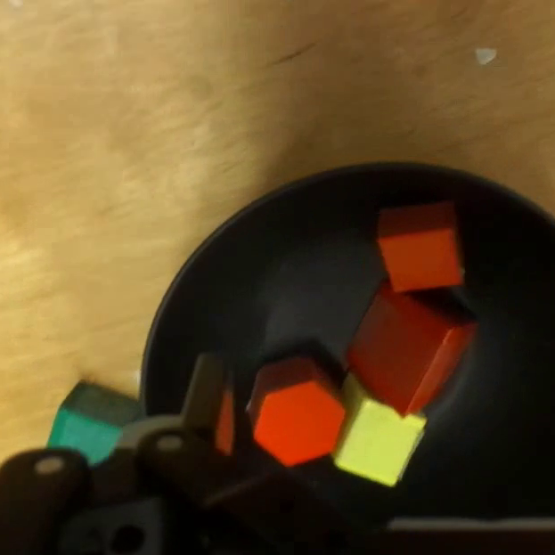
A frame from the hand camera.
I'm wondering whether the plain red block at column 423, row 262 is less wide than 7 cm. Yes.
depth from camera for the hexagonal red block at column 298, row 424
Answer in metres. 0.269 m.
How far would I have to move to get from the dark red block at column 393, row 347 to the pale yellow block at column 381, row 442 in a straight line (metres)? 0.040 m.
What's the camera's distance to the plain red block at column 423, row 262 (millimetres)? 253 mm.
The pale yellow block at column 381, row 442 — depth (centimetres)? 27.3 cm.
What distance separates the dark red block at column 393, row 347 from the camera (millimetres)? 270 mm.
